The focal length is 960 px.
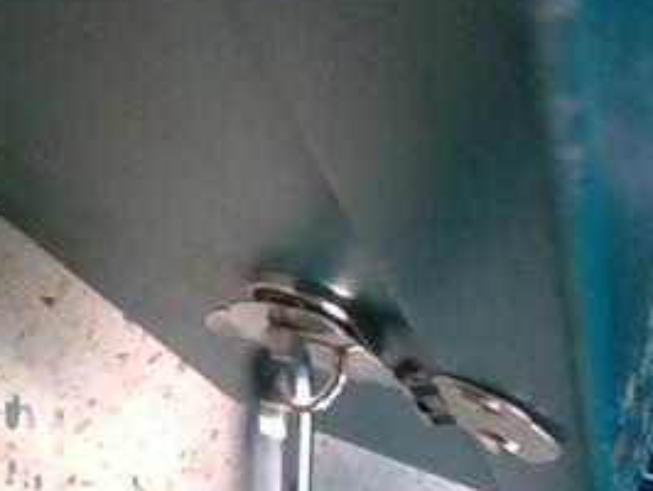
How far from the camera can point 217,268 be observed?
89 millimetres

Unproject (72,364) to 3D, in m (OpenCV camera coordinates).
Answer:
(-0.037, 0.017, 0.137)

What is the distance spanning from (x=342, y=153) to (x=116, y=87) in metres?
0.015

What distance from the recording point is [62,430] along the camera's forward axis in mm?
138

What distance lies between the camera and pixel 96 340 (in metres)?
0.141

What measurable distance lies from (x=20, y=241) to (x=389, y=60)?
89mm

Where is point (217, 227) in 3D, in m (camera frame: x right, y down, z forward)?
(-0.009, -0.001, 0.077)

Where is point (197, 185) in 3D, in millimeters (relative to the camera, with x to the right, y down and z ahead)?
(-9, -4, 69)

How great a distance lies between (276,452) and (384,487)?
208 millimetres

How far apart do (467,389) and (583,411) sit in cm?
1.2

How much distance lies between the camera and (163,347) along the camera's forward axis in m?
0.157

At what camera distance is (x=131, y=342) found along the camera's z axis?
0.488ft

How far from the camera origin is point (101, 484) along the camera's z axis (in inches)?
5.96

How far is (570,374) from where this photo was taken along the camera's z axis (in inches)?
2.88

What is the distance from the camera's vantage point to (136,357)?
0.496 ft

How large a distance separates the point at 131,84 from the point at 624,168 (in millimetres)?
28

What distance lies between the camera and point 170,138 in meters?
0.063

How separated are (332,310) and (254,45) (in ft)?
0.132
